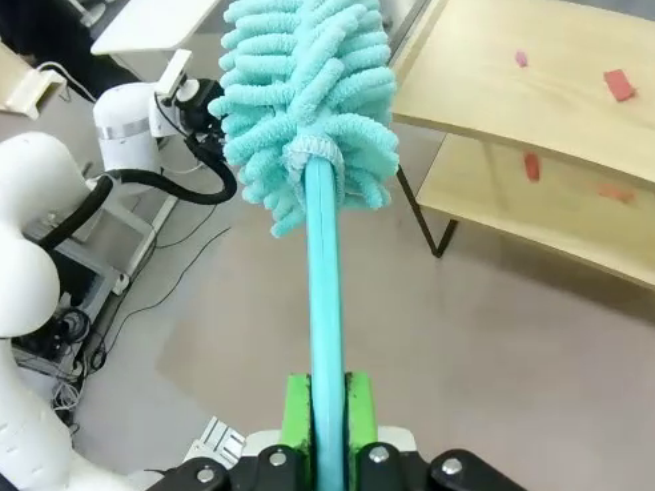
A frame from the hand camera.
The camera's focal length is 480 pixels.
distance from camera to the shelf located at (x=570, y=99)?
A) 37 centimetres B) 67 centimetres
A)
What is the distance between the camera and the fluffy duster located at (x=308, y=76)?
A) 15 centimetres B) 27 centimetres C) 49 centimetres
A)
Tell me if the point at (x=79, y=316) is nearer to the camera than 100 centimetres.
A) Yes B) No
B)
Tell me which of the point at (x=382, y=442) and the point at (x=57, y=399) is more distant from the lens.
A) the point at (x=57, y=399) B) the point at (x=382, y=442)
A)
